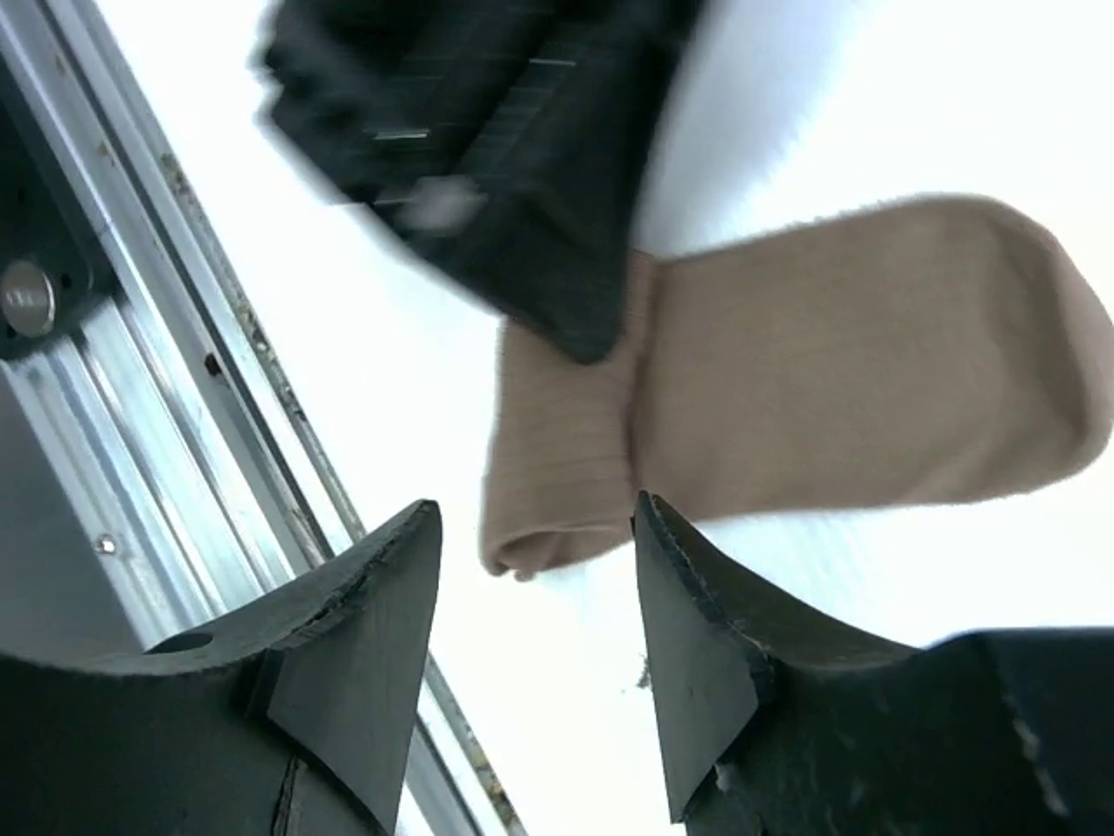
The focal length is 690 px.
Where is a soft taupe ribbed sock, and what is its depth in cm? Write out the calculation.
Position in the image: (911, 352)
Edge pixels: (763, 239), (808, 507)
Size in the image = sqrt((808 - 763)^2 + (507 - 239)^2) = 272 px
Physical size: about 7.7 cm
Depth = focal length * physical size / size in the image = 690 * 7.7 / 272 = 19.5 cm
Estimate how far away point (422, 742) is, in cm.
25.7
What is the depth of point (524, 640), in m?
0.238
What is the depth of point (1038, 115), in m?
0.167
